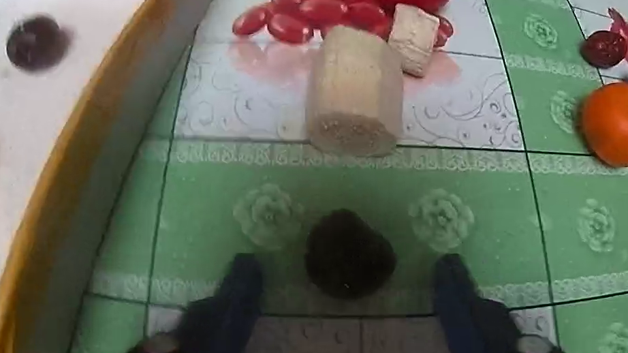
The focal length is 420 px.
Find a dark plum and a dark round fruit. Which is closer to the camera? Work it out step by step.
Dark plum: at (35, 41), depth ≈ 13.9 cm
Dark round fruit: at (350, 253), depth ≈ 11.3 cm
Compare the depths: 11.3 < 13.9
Closer: dark round fruit
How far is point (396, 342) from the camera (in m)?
0.12
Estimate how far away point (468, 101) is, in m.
0.16
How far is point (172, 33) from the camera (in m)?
0.14
